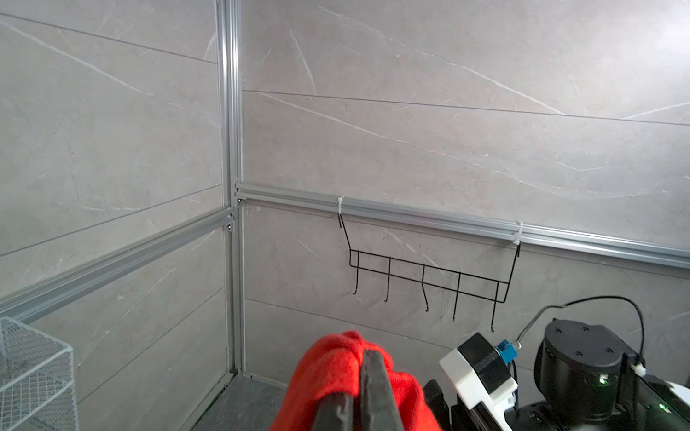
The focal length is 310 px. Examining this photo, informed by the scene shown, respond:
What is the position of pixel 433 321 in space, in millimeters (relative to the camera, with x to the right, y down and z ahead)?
(206, 225, 716)

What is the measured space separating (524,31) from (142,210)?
731 mm

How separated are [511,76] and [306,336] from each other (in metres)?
0.74

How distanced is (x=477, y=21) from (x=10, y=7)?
649mm

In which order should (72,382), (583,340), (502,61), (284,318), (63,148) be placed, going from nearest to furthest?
1. (583,340)
2. (72,382)
3. (63,148)
4. (502,61)
5. (284,318)

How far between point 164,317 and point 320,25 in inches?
24.93

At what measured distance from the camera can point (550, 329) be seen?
0.29 metres

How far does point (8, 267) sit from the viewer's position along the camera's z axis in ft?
1.29

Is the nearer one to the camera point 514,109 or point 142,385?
point 514,109

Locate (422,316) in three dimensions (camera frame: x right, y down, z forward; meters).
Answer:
(0.181, 0.217, 0.722)

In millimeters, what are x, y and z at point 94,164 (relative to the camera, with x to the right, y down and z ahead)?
(-365, -70, 464)

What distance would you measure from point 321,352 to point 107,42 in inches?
21.96

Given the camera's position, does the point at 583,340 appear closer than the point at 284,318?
Yes

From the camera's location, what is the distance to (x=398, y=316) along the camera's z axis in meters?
0.74

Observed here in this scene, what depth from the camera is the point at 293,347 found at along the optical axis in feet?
2.83

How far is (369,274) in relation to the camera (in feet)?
2.41

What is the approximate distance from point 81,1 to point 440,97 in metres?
0.57

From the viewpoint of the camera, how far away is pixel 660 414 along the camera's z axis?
26.8 cm

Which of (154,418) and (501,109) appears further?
(154,418)

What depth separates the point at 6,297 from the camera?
39.6cm

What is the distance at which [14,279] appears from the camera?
403 mm

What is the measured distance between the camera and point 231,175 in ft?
2.45

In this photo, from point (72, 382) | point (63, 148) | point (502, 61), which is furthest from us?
point (502, 61)
